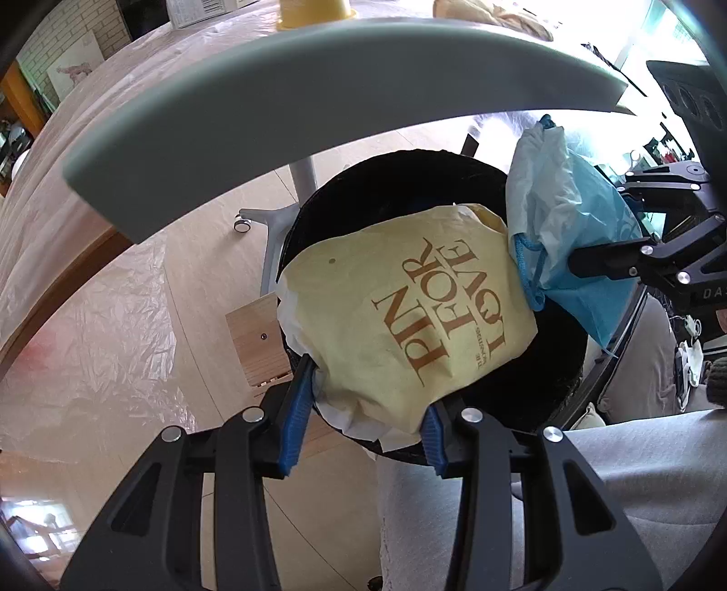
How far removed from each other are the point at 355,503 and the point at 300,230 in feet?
2.903

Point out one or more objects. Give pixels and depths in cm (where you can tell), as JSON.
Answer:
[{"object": "yellow paper bag", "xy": [409, 309], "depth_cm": 9.5}, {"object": "blue bag", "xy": [567, 237], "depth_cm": 8.9}, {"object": "black bin", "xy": [376, 177]}]

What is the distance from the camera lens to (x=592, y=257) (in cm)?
8.3

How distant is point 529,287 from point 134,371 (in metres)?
0.386

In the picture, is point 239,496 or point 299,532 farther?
point 299,532

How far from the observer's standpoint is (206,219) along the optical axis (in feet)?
3.423

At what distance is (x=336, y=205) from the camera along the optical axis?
0.634 ft

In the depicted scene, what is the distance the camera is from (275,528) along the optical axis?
0.673m

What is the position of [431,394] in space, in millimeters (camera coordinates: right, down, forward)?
(23, 32, 86)

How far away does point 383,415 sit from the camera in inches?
3.55

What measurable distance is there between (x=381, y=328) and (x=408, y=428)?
1.41 inches

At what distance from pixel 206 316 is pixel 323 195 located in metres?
0.898

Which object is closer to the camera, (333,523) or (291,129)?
(291,129)

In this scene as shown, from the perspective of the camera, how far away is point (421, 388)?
87 millimetres

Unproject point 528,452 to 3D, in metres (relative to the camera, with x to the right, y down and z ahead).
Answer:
(0.048, 0.045, 0.061)

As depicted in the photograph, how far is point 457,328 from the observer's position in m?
0.092

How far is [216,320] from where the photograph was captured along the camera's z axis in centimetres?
89.5

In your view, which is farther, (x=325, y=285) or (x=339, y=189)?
(x=339, y=189)
